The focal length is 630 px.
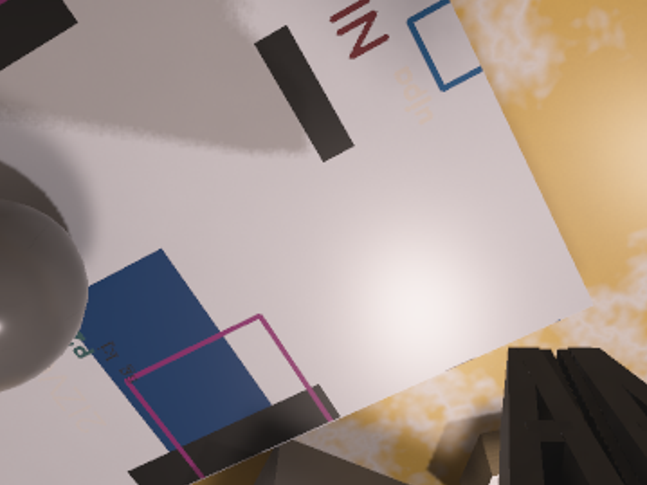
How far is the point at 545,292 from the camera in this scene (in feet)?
0.54

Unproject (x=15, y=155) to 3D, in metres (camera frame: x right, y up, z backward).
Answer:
(-0.074, 0.021, -0.152)

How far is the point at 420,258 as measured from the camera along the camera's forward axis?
6.30 inches

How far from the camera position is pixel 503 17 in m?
0.14

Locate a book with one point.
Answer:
(186, 148)

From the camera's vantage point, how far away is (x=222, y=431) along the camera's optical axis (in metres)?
0.18

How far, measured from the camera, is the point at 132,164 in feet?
0.50

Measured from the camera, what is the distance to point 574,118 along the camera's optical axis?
0.15m

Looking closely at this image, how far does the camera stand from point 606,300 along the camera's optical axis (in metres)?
0.17

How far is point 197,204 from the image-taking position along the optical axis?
0.15 meters

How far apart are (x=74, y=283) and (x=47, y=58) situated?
2.02 inches

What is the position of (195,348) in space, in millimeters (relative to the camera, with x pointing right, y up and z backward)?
(-34, -28, -173)
